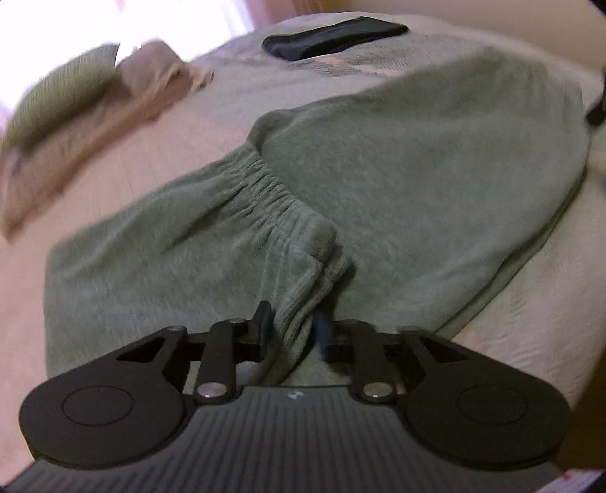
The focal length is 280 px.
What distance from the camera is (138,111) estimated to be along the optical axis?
584mm

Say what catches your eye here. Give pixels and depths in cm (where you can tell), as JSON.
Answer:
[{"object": "green pants", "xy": [416, 182], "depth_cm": 19.3}, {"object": "green pillow", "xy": [57, 94]}, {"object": "dark folded garment", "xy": [333, 36], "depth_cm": 55.8}, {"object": "elastic waistband", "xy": [265, 189], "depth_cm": 19.8}]

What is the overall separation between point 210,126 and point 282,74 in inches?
8.05

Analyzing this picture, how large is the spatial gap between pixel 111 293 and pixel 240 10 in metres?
1.952

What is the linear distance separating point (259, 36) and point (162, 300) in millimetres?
1143

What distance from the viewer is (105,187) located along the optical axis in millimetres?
418

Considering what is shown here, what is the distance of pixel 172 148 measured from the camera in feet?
1.333

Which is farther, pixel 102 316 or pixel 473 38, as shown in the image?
pixel 473 38

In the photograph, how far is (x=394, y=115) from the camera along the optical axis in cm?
24.5

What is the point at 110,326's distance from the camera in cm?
16.1

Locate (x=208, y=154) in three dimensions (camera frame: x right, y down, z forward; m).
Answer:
(-0.115, -0.113, 0.347)

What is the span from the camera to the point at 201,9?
125.9cm

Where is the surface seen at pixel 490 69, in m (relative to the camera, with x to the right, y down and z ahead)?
(0.242, -0.215, 0.244)

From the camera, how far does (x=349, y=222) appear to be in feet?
0.615

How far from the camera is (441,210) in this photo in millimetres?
172

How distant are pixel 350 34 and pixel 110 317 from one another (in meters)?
0.717

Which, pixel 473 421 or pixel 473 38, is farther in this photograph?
pixel 473 38

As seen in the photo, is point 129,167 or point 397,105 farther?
point 129,167
